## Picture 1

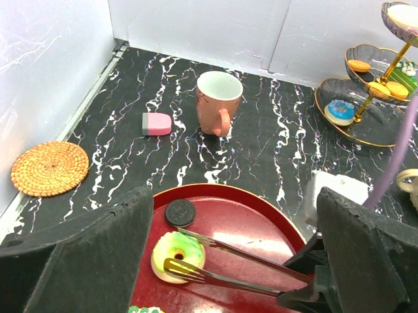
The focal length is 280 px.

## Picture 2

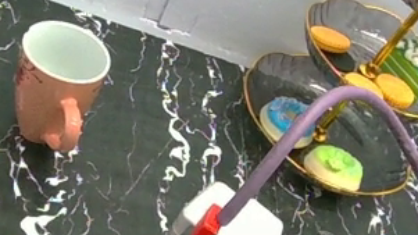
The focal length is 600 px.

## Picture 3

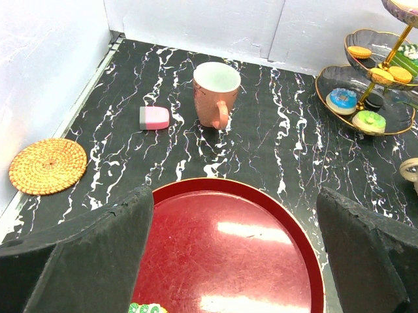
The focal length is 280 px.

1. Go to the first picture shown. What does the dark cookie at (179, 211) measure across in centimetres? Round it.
roughly 5 centimetres
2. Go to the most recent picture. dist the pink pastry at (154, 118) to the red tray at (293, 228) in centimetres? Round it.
It comes to 31 centimetres.
